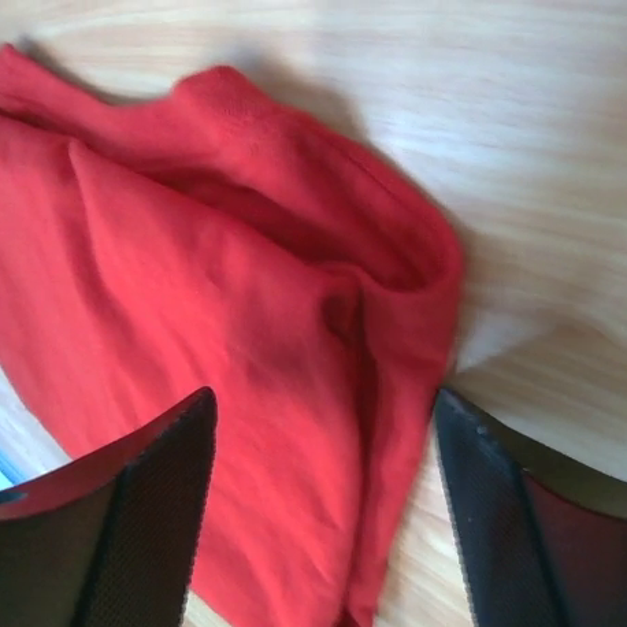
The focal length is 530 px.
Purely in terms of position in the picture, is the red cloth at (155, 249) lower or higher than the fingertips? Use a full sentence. In the picture, the red cloth at (155, 249) appears higher than the fingertips.
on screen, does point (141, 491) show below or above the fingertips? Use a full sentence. Point (141, 491) appears below the fingertips in the shot.
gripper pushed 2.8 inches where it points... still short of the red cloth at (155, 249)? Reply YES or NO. NO.
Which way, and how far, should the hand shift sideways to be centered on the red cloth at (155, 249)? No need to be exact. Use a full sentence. The side-to-side move that centers the gripper on the red cloth at (155, 249) is 2 inches to the left.
